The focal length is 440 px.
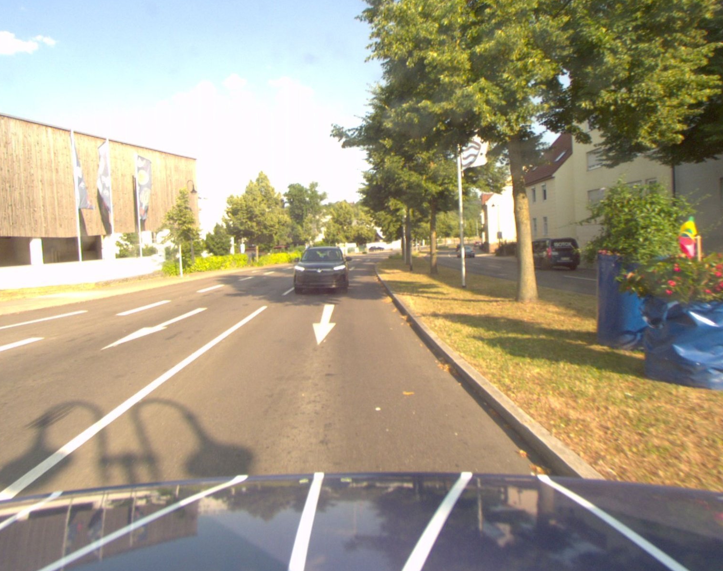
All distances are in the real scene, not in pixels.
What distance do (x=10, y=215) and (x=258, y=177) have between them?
75.0ft

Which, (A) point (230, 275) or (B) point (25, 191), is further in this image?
(A) point (230, 275)

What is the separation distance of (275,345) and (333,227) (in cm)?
6704

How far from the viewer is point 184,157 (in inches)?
1232

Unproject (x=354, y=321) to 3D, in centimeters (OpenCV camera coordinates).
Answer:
(-23, 78, 989)

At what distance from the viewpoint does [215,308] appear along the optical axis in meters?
12.6

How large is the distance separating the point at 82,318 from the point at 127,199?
18.1m

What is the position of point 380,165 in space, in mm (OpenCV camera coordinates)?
(714, -5465, 19665)

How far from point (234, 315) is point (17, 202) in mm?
16931

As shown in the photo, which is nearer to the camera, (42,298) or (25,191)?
(42,298)

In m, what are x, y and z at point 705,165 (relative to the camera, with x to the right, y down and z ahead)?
(15.54, -5.55, 21.37)

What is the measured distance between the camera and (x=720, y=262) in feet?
69.5

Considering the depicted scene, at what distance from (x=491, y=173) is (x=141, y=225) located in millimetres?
20113

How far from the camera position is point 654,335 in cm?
453

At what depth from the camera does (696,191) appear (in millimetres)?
22065

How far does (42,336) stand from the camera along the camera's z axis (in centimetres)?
865

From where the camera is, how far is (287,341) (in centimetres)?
783

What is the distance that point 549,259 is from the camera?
24.9 metres

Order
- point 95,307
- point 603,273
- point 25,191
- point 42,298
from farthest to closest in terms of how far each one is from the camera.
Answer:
point 25,191 → point 42,298 → point 95,307 → point 603,273

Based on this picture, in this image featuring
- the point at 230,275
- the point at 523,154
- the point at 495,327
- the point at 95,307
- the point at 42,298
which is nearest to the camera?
the point at 495,327

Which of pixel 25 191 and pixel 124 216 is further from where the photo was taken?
pixel 124 216

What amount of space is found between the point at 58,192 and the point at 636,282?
26241mm

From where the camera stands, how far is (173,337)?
844 centimetres
